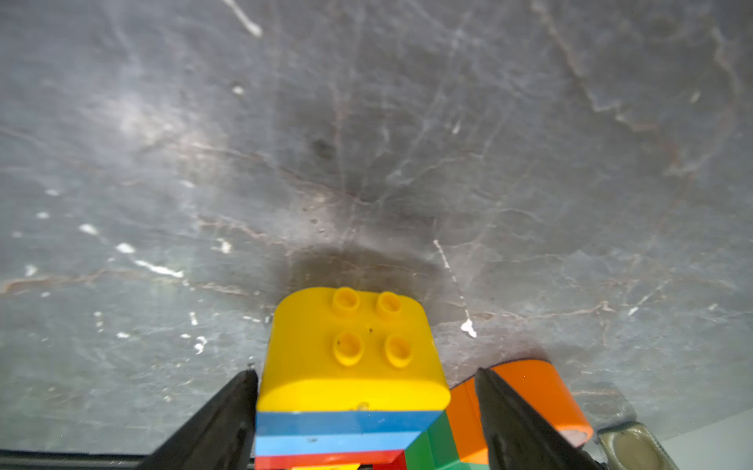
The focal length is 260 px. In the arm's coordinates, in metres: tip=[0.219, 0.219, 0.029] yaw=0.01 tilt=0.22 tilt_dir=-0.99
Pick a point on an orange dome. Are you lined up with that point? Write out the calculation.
Orange dome: pixel (538, 390)
Where the gripper would land: (370, 385)
Error right in the picture ≈ 0.090 m
Error up in the picture ≈ -0.047 m
Picture right, in the arm's axes = (cos(yaw), sin(yaw)) = (cos(0.01), sin(0.01)) = (1.000, 0.010)
Picture up, in the arm's axes = (-sin(yaw), cos(yaw)) = (-0.010, 1.000)
Move = error right * picture right + error up * picture up = 0.090 * (1.000, 0.010) + (-0.047) * (-0.010, 1.000) = (0.090, -0.046) m
Target = tip + move = (0.219, 0.219) + (0.090, -0.046) = (0.309, 0.173) m
Length of the move = sqrt(0.090^2 + (-0.046)^2) = 0.101 m
Lined up (within 0.02 m)? 0.101 >= 0.02, so no
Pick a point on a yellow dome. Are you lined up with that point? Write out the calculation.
Yellow dome: pixel (351, 346)
Where the gripper would land: (370, 385)
Error right in the picture ≈ -0.007 m
Error up in the picture ≈ 0.026 m
Picture right, in the arm's axes = (cos(yaw), sin(yaw)) = (cos(0.01), sin(0.01)) = (1.000, 0.010)
Picture up, in the arm's axes = (-sin(yaw), cos(yaw)) = (-0.010, 1.000)
Move = error right * picture right + error up * picture up = -0.007 * (1.000, 0.010) + 0.026 * (-0.010, 1.000) = (-0.007, 0.026) m
Target = tip + move = (0.219, 0.219) + (-0.007, 0.026) = (0.212, 0.245) m
Length of the move = sqrt((-0.007)^2 + 0.026^2) = 0.027 m
Lined up (within 0.02 m)? 0.027 >= 0.02, so no
